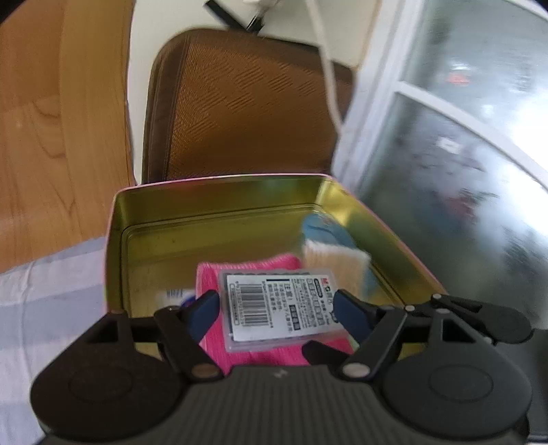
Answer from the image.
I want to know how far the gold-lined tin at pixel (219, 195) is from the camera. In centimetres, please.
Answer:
About 32.0 cm.
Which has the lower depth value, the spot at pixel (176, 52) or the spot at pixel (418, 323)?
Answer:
The spot at pixel (418, 323).
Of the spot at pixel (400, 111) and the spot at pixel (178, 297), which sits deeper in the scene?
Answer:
The spot at pixel (400, 111).
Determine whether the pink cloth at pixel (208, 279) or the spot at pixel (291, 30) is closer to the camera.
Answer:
The pink cloth at pixel (208, 279).
